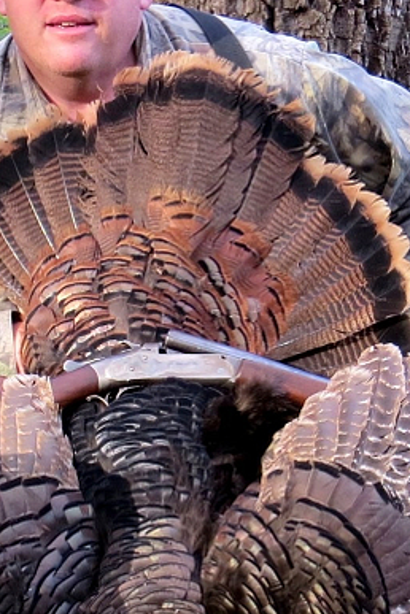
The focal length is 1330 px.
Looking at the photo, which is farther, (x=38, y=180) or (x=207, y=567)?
(x=38, y=180)

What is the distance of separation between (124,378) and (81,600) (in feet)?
1.64

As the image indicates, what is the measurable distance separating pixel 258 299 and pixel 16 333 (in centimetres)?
60

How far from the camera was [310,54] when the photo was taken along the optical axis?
375 cm

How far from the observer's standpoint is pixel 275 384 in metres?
2.87

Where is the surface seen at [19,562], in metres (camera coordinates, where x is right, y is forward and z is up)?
(-0.35, 2.48, -0.48)

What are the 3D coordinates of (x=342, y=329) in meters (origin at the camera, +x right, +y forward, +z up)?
(0.33, 3.23, -0.05)

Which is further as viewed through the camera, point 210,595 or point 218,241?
point 218,241

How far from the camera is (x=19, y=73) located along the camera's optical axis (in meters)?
3.66

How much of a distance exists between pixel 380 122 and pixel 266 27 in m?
0.97

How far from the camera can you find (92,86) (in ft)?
11.4

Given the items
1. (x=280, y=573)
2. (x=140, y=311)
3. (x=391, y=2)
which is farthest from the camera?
(x=391, y=2)

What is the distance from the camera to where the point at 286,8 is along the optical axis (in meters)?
4.46

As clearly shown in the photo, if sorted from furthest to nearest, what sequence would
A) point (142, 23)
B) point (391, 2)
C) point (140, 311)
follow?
1. point (391, 2)
2. point (142, 23)
3. point (140, 311)

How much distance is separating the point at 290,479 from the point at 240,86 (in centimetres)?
99

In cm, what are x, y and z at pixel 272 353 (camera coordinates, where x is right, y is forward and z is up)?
(17, 327, -11)

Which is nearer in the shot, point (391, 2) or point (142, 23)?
point (142, 23)

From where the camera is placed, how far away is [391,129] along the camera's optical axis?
3678 millimetres

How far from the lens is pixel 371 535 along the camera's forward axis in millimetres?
2522

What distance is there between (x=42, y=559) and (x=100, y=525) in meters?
0.21

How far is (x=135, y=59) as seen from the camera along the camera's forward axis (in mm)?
3577

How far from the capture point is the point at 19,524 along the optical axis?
2.50m
